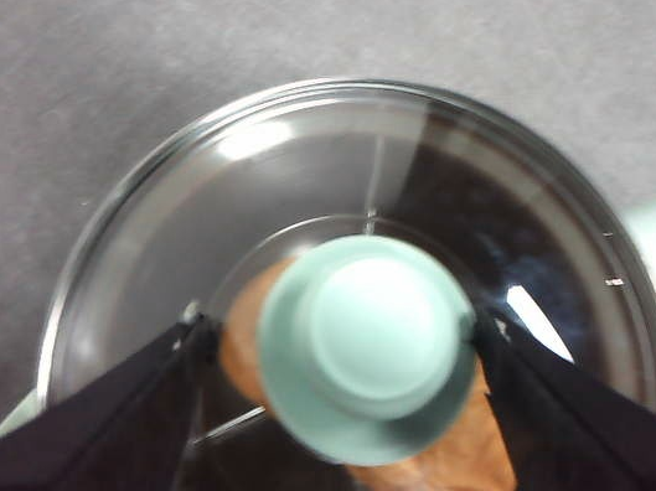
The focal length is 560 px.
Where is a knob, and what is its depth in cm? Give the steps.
Pixel: (366, 330)
Endpoints: (365, 234), (365, 465)
Apparent size = 465 - 234 = 231 px
True size ≈ 4.8 cm
Depth = focal length × true size / apparent size = 560 × 4.8 / 231 = 11.6 cm
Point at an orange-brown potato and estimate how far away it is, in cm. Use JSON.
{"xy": [242, 324], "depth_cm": 16.7}
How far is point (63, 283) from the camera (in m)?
0.15
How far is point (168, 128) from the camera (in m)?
0.32
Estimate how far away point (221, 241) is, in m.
0.18
